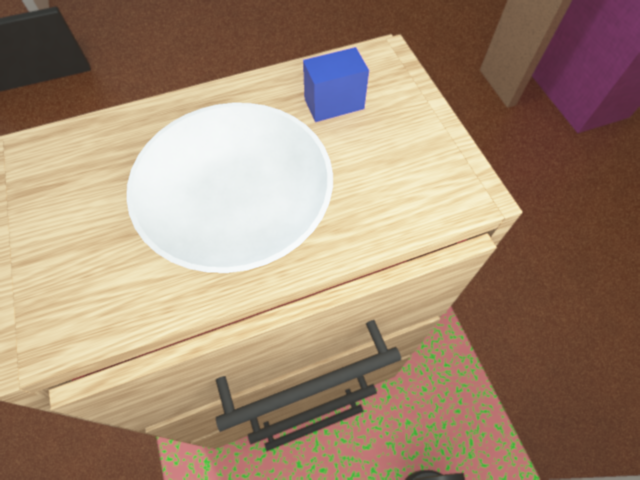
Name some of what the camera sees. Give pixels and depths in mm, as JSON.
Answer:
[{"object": "bowl", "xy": [229, 187], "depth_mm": 300}]

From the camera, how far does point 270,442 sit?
59.3 cm

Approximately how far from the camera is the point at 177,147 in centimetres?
30.1

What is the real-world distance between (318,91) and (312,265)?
0.121 meters

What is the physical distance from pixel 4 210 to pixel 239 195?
15.5 centimetres

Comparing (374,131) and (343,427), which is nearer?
(374,131)

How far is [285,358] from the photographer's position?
35.0cm

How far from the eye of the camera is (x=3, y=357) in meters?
0.251

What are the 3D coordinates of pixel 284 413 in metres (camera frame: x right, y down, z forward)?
(-0.048, 0.235, 0.605)

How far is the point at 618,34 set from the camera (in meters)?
1.486

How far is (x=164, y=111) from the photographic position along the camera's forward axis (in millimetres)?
337

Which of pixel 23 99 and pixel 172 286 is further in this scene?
pixel 23 99

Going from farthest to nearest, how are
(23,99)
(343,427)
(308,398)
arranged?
(23,99), (343,427), (308,398)

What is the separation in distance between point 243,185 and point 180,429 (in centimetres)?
27.5

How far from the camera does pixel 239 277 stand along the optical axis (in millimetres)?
274

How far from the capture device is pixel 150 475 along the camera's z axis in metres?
1.220

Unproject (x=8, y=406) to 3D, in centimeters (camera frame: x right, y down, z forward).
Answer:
(-90.7, 48.5, 130.1)

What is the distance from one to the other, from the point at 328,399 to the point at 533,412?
929mm
